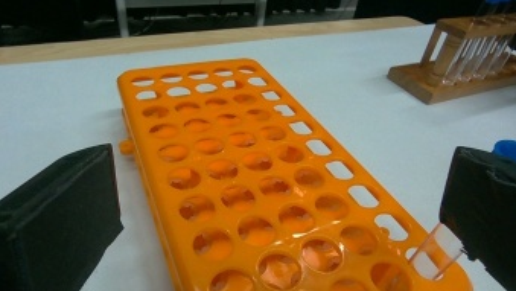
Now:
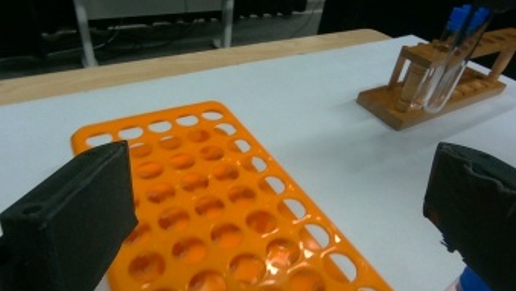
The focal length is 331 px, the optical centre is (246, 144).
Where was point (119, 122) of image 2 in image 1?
[161, 69]
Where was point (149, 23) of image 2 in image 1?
[184, 15]
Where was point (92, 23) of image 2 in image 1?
[129, 12]
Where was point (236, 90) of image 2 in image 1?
[269, 61]
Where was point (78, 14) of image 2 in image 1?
[117, 2]
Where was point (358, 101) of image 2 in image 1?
[389, 76]
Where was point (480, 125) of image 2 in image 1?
[515, 106]
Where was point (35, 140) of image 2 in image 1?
[82, 90]
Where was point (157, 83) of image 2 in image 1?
[194, 50]
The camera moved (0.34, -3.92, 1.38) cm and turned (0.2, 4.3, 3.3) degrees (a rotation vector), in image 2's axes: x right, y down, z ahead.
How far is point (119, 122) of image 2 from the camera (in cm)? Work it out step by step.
Match in image 1: (161, 69)
Lens distortion: small
Without the rotation = (161, 69) rotated by (-0.2, -4.3, -3.3) degrees = (130, 74)
Parallax in y = 74 − 122 = -48 px
Pixels from centre = 74 − 144 = -70 px
Depth = (focal length × move down − pixels from centre × move ahead) / parallax = (331 × (-3.92) − (-70) × 1.38) / (-48) = (-1297.52 − (-96.6)) / (-48) = -1200.92 / (-48) = 25.0 cm
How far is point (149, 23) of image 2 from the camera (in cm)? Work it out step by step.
Match in image 1: (184, 15)
Lens distortion: small
Without the rotation = (184, 15) rotated by (-0.2, -4.3, -3.3) degrees = (151, 19)
Parallax in y = 19 − 23 = -4 px, too small to triangulate
Depth by eye ≈ 215.3 cm
